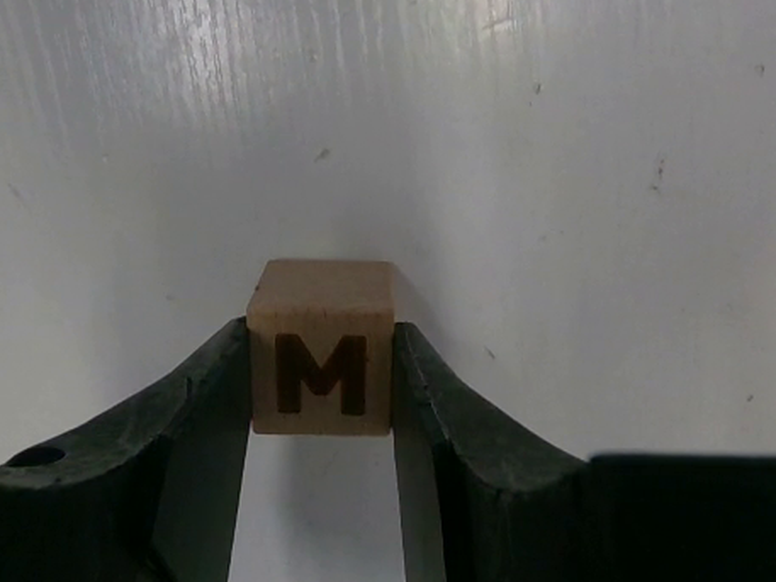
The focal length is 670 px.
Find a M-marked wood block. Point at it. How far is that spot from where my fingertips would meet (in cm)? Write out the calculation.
Where the fingertips would meet: pixel (323, 337), depth: about 14.9 cm
M-marked wood block: pixel (320, 316), depth: about 12.9 cm
Forward = object depth - fingertip depth = 12.9 - 14.9 = -2.0 cm
Right of the fingertips: about 0.0 cm
Down from the fingertips: about -0.6 cm
Total distance = sqrt(forward^2 + right^2 + down^2) = sqrt((-2.0)^2 + 0.0^2 + (-0.6)^2) = 2.1 cm
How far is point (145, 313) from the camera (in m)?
0.168
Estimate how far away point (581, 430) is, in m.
0.167
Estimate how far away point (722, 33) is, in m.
0.144
